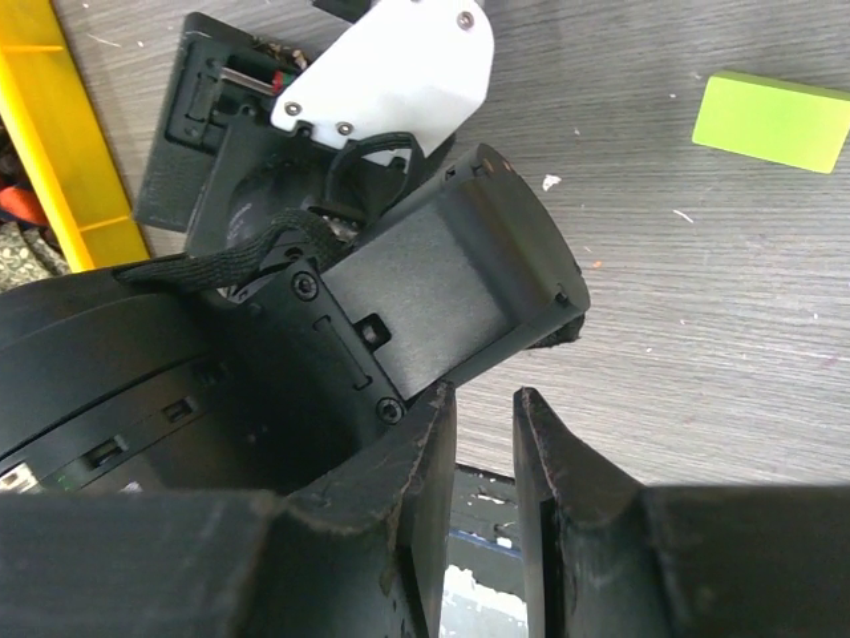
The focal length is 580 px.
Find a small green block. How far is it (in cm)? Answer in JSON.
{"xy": [776, 120], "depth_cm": 19.9}
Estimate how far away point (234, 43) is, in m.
0.20
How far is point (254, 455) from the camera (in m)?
0.13
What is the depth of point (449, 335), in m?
0.14
